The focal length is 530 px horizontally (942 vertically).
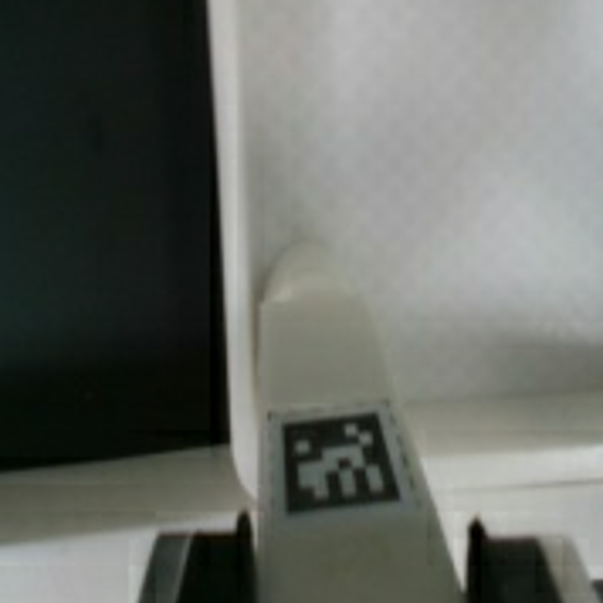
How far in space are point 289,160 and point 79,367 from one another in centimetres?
8.5

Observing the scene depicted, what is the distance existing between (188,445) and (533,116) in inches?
5.45

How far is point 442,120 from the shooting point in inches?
7.08

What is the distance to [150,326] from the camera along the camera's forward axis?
0.190 meters

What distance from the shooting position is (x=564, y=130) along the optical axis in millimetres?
181

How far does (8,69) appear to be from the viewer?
6.91 inches

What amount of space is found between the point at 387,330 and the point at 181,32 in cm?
9.0

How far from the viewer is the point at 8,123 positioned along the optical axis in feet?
0.584

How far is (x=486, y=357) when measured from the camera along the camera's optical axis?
19.4cm

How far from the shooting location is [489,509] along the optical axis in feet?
0.575

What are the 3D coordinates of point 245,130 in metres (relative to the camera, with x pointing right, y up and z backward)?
(-0.019, 0.032, -0.178)

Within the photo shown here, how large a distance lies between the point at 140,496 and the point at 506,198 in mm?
138

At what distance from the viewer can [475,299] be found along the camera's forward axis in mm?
190

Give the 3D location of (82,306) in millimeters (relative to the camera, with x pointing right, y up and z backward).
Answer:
(-75, -1, -189)

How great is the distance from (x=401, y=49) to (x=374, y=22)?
10 millimetres

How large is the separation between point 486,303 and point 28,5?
16.2 cm

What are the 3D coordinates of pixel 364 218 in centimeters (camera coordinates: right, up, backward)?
(2.2, 1.6, -18.4)

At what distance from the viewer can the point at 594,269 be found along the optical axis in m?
0.190
